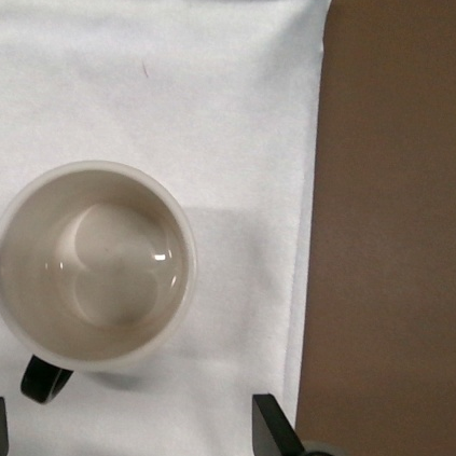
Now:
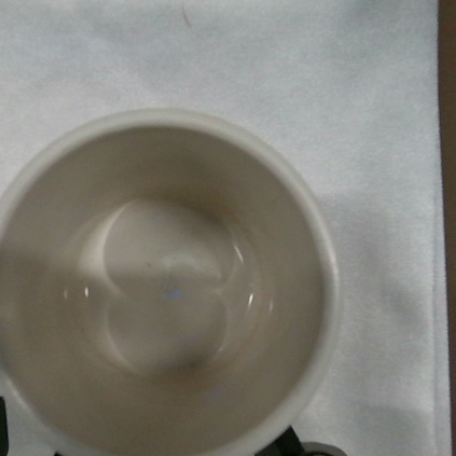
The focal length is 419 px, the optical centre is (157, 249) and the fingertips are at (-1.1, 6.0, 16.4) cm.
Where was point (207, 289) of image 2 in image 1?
[145, 269]
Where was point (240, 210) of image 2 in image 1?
[168, 216]
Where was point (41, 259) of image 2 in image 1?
[29, 240]
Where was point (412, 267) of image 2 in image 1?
[280, 261]
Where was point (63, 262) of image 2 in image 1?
[45, 244]
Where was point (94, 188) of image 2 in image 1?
[68, 194]
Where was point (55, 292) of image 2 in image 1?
[39, 265]
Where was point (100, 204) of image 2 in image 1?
[73, 205]
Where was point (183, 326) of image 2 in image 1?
[127, 294]
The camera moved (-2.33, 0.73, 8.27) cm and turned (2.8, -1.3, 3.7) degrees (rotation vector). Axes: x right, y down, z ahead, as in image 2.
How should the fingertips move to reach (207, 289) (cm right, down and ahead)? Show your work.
Same point in image 1: (145, 269)
Lens distortion: small
With the camera's turn undone = (145, 269) rotated by (-2.8, 1.3, -3.7) degrees = (156, 290)
Disparity in x = 156 - 207 = -51 px
Pixels from centre = 156 - 157 = -1 px
Depth = (focal length * move right - pixels from centre * move ahead) / disparity = (419 * (-2.33) - (-1) * 8.27) / (-51) = (-976.27 - (-8.27)) / (-51) = -968 / (-51) = 19.0 cm
Right of the camera = (x - centre x) * depth / focal length = (207 - 157) * 19.0 / 419 = 2.3 cm
Down from the camera = (y - centre y) * depth / focal length = (289 - 249) * 19.0 / 419 = 1.8 cm
Offset = (right, down, depth) - fingertips = (2.3, 1.8, 19.0) - (-1.1, 6.0, 16.4) = (3.4, -4.2, 2.6) cm
Between the fingers? no
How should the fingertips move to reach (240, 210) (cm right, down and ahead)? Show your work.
Same point in image 1: (168, 216)
Lens distortion: small
With the camera's turn undone = (168, 216) rotated by (-2.8, 1.3, -3.7) degrees = (176, 236)
Disparity in x = 176 - 240 = -64 px
Pixels from centre = 176 - 157 = 19 px
Depth = (focal length * move right - pixels from centre * move ahead) / disparity = (419 * (-2.33) - 19 * 8.27) / (-64) = (-976.27 - 157.13) / (-64) = -1133.4 / (-64) = 17.7 cm
Right of the camera = (x - centre x) * depth / focal length = (240 - 157) * 17.7 / 419 = 3.5 cm
Down from the camera = (y - centre y) * depth / focal length = (210 - 249) * 17.7 / 419 = -1.6 cm
Offset = (right, down, depth) - fingertips = (3.5, -1.6, 17.7) - (-1.1, 6.0, 16.4) = (4.6, -7.6, 1.3) cm
Between the fingers? no
